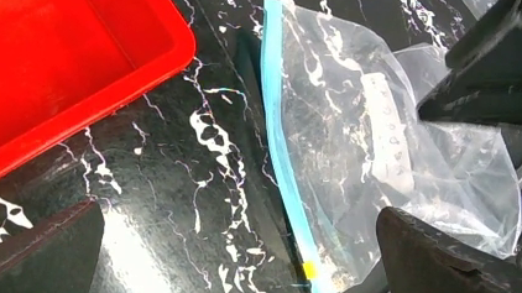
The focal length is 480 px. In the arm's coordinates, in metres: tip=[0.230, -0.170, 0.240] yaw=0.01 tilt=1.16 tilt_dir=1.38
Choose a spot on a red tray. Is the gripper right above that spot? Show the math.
Red tray: at (11, 19)
Going straight down, the gripper lands at: (108, 250)
Offset right in the image ≈ -0.084 m
Offset up in the image ≈ 0.163 m
Image right, in the arm's axes = (cos(yaw), sin(yaw)) = (cos(0.01), sin(0.01)) = (1.000, 0.010)
Image up, in the arm's axes = (-sin(yaw), cos(yaw)) = (-0.010, 1.000)
Move = offset right * image right + offset up * image up = -0.084 * (1.000, 0.010) + 0.163 * (-0.010, 1.000) = (-0.086, 0.162) m
New position = tip + move = (0.230, -0.170) + (-0.086, 0.162) = (0.144, -0.008) m
Length of the move = sqrt((-0.086)^2 + 0.162^2) = 0.183 m
Lined up (within 0.02 m)? 0.183 >= 0.02, so no
